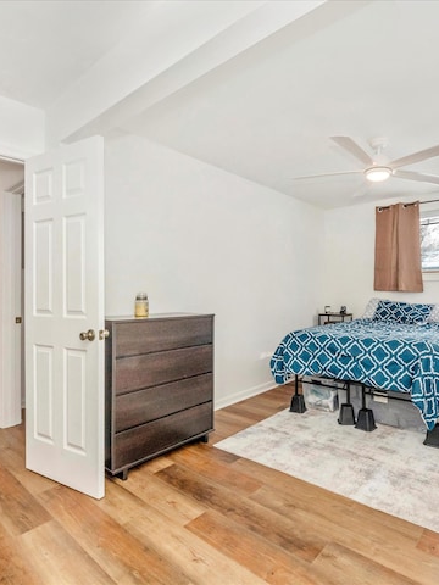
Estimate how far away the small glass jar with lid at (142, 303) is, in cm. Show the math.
Edges: (141, 292), (141, 318)
Physical span: about 19.6 cm
Span in pixels = 318 - 292 = 26 px
Focal length: about 370 px
Distance = focal length * physical span / span in pixels = 370 * 19.6 / 26 = 278.9 cm
